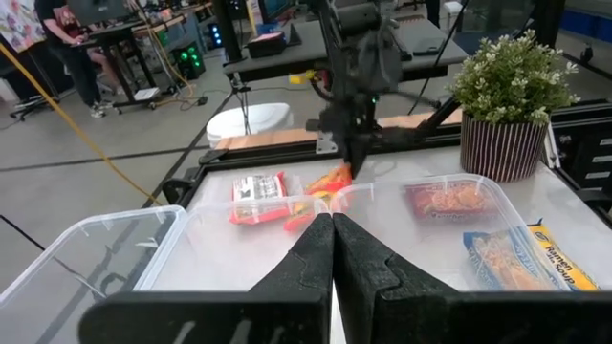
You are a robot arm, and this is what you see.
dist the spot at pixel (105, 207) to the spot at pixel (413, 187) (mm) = 2472
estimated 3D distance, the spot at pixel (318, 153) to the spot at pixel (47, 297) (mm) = 531
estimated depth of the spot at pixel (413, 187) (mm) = 380
